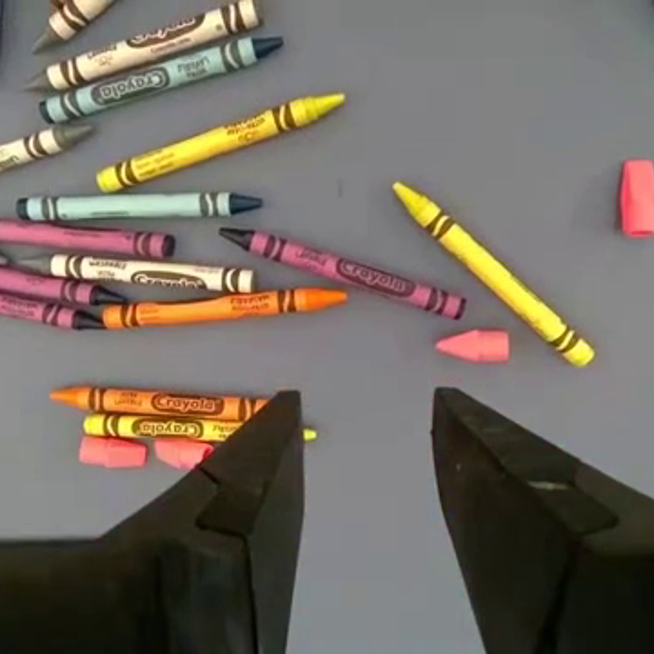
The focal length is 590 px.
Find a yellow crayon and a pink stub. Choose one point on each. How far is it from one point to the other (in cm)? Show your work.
Yellow crayon: at (458, 242), depth ≈ 20.3 cm
Pink stub: at (640, 200), depth ≈ 19.1 cm
Offset in the image plane ≈ 5.8 cm
Depth offset = 20.3 − 19.1 = 1.2 cm
Total distance = √(offset in the image plane² + depth offset²) = √(5.8² + 1.2²) = 5.9 cm
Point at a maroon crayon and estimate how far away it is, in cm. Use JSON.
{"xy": [29, 309], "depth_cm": 22.6}
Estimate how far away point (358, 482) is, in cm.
23.2
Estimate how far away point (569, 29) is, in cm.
19.1
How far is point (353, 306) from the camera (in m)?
0.218
